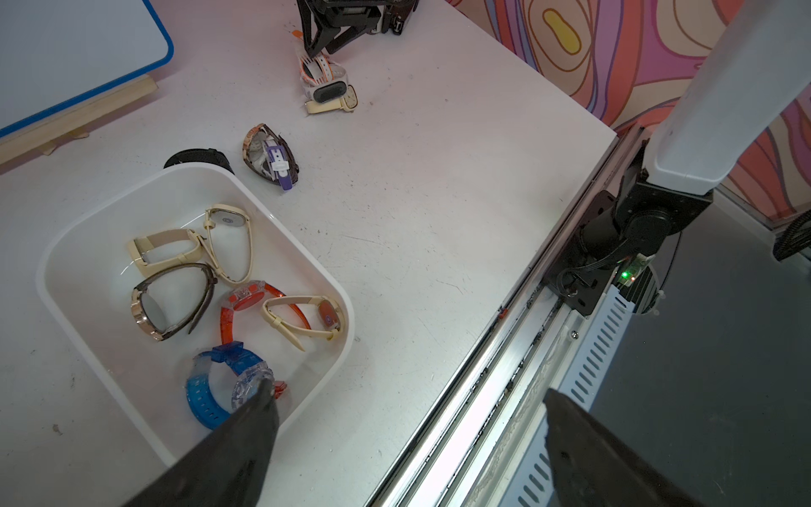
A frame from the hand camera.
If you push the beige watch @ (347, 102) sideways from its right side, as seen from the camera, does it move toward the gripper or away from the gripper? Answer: away from the gripper
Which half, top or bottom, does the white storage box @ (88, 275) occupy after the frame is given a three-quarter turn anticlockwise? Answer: top
